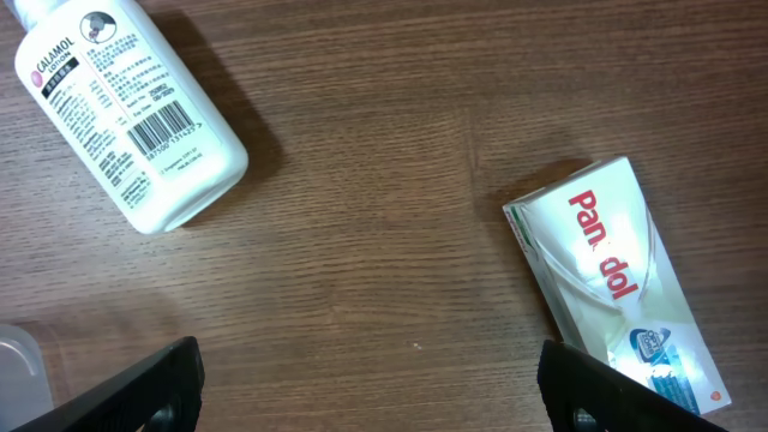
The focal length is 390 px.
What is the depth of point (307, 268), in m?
0.195
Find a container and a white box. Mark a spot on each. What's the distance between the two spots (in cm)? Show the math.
Container: at (113, 88), depth ≈ 15.5 cm
White box: at (582, 222), depth ≈ 16.4 cm
Difference across the image ≈ 20.0 cm
Depth difference = 16.4 - 15.5 = 0.9 cm
Straight-line distance = √(difference across the image² + depth difference²) = √(20.0² + 0.9²) = 20.0 cm
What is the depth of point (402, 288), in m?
0.195
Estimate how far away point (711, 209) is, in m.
0.190
